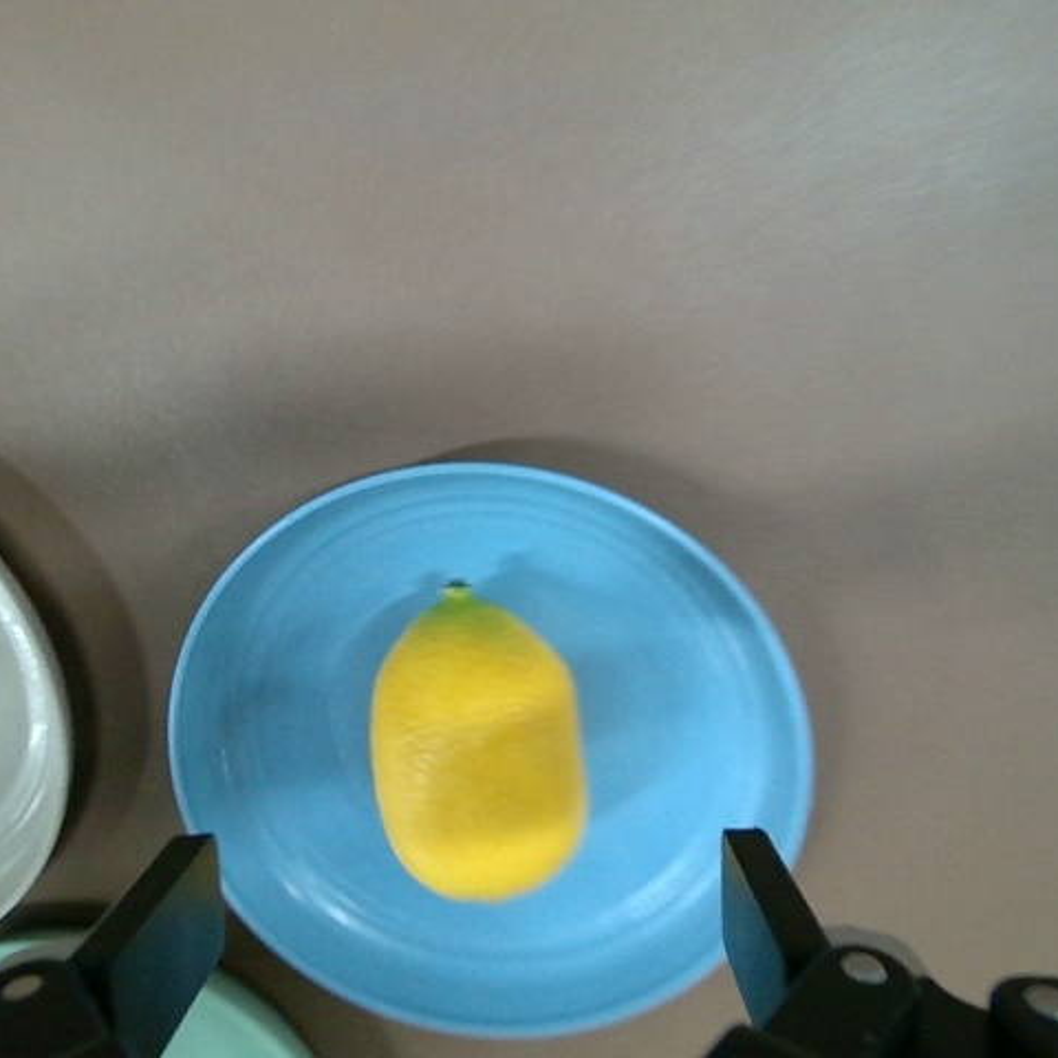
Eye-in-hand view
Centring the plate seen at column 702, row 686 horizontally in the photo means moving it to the left.
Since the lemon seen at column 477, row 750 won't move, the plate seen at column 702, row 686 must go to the left in the image to meet it.
